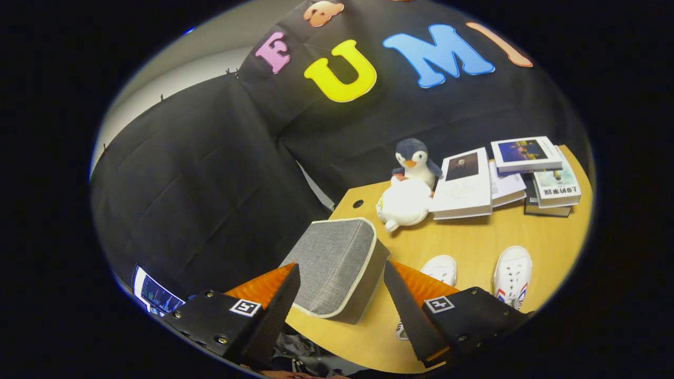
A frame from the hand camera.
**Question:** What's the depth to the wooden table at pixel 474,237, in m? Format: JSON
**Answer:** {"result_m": 0.321}

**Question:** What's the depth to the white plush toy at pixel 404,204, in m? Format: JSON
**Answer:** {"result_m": 0.461}

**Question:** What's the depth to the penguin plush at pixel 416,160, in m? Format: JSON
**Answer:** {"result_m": 0.474}

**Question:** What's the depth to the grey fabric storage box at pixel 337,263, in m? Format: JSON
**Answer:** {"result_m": 0.309}

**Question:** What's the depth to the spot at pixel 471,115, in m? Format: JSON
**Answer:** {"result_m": 0.428}

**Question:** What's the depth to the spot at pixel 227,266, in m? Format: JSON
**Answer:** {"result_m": 0.750}

